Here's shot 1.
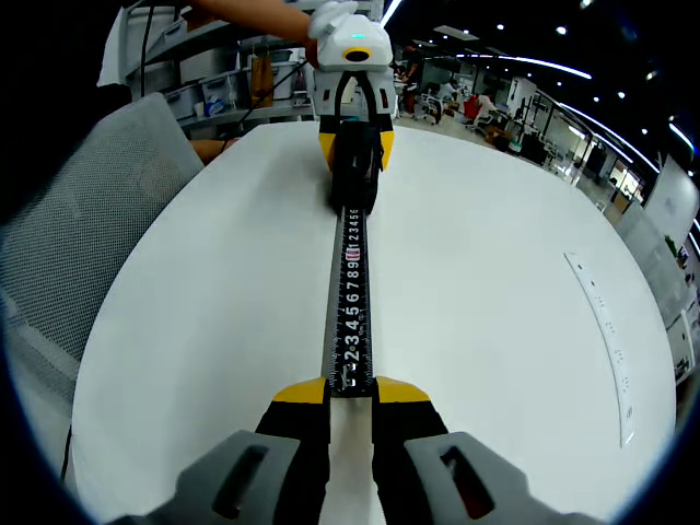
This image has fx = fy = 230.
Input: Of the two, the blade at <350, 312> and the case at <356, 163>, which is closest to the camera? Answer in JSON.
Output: {"estimate": "blade"}
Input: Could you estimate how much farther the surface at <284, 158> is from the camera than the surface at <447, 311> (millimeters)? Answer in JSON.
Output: {"estimate_mm": 164}
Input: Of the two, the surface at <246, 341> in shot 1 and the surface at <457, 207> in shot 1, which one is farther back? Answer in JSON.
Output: {"estimate": "surface at <457, 207> in shot 1"}
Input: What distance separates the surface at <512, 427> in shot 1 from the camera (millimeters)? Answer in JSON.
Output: {"estimate_mm": 103}
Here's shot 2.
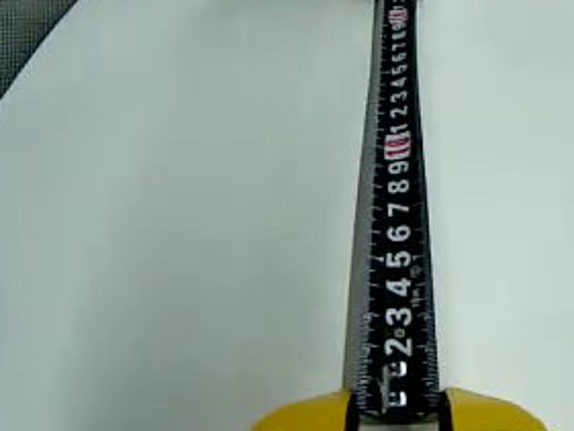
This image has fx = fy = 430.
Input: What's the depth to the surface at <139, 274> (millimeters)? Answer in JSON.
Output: {"estimate_mm": 164}
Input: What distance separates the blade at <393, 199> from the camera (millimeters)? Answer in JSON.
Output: {"estimate_mm": 152}
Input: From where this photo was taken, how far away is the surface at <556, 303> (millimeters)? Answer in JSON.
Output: {"estimate_mm": 130}
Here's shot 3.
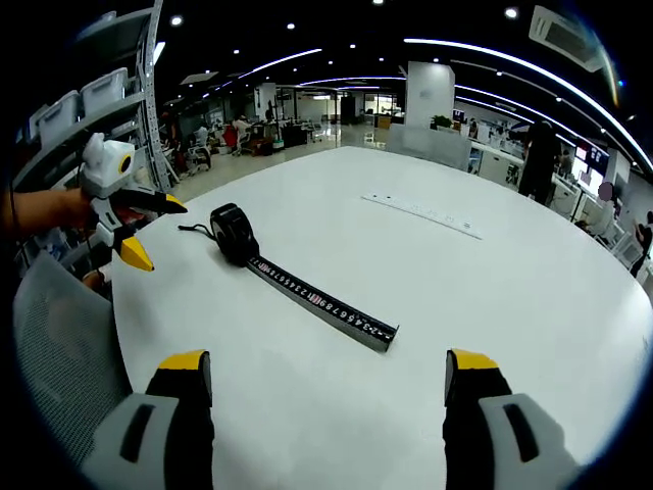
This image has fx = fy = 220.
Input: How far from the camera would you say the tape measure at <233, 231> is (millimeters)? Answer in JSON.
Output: {"estimate_mm": 289}
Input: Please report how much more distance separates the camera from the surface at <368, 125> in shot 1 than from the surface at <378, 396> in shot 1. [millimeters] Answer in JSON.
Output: {"estimate_mm": 114}
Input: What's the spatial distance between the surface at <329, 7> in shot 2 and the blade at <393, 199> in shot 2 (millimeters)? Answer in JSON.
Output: {"estimate_mm": 152}
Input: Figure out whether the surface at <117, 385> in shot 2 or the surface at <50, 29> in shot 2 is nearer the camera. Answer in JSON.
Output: {"estimate": "surface at <117, 385> in shot 2"}
